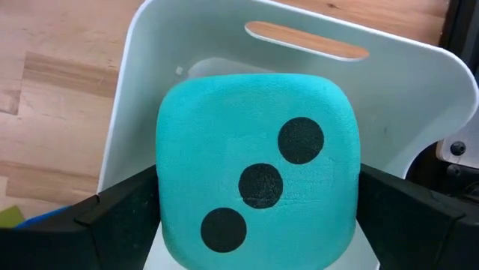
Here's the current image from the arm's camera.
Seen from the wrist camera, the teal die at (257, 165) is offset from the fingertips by 0.3 cm left.
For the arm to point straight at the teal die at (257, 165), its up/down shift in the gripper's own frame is 1.4 cm up.
